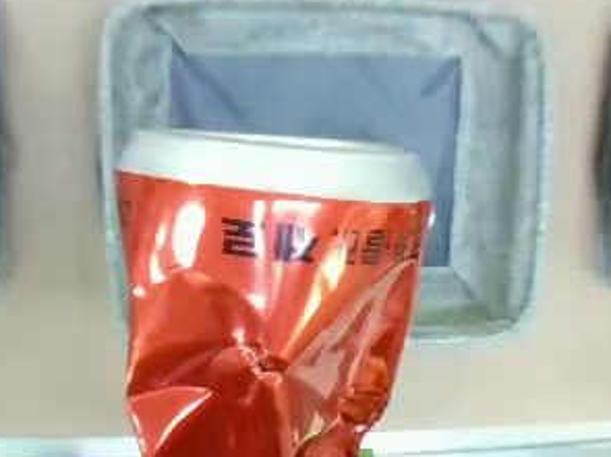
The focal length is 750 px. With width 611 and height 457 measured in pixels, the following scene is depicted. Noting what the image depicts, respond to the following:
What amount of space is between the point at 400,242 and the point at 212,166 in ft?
0.107

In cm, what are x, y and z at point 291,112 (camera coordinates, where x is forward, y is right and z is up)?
(52.5, -0.9, 8.2)

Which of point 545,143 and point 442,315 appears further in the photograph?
point 442,315

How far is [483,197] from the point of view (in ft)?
1.783

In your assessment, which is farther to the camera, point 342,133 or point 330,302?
point 342,133

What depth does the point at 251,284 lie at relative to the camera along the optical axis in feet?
0.338

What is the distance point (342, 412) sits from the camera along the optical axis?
11.8 centimetres

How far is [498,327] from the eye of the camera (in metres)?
0.506

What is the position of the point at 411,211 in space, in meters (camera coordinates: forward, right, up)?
(0.118, 0.017, 0.003)

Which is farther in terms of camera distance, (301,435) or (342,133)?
(342,133)

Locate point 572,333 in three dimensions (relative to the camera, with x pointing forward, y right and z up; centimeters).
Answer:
(59.6, 22.4, -8.3)

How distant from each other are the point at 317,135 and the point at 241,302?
0.434 meters

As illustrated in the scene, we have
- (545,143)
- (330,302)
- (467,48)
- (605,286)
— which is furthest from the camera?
(605,286)

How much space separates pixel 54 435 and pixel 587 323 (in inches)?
17.47

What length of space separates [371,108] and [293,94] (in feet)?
0.187

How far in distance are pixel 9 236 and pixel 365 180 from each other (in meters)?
0.464

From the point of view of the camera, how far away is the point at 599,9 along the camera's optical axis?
1.792 ft

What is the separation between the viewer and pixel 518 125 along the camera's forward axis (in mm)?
508

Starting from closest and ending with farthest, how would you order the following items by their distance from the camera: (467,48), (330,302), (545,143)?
1. (330,302)
2. (545,143)
3. (467,48)

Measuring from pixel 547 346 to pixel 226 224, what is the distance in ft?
1.785

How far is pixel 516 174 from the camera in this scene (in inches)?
20.25

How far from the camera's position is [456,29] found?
20.49 inches

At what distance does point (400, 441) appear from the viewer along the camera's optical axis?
2.466ft
